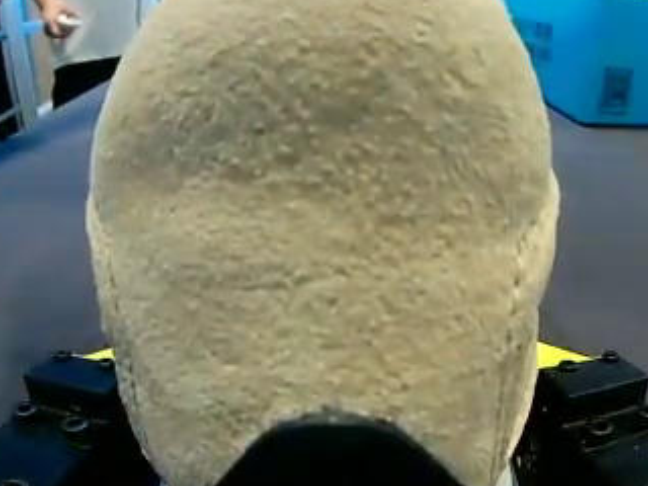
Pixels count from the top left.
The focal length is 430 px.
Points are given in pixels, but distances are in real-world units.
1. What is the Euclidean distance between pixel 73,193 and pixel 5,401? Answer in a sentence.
My estimate is 7.3 inches.
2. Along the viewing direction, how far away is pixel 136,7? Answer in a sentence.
The depth is 38.8 inches.
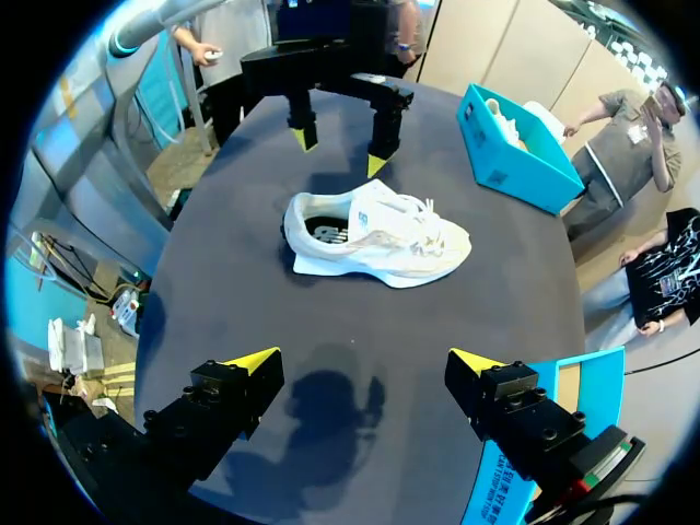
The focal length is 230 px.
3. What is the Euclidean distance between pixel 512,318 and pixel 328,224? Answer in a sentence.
My estimate is 14.4 inches.
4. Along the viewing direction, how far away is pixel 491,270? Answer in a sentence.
The depth is 15.4 inches.
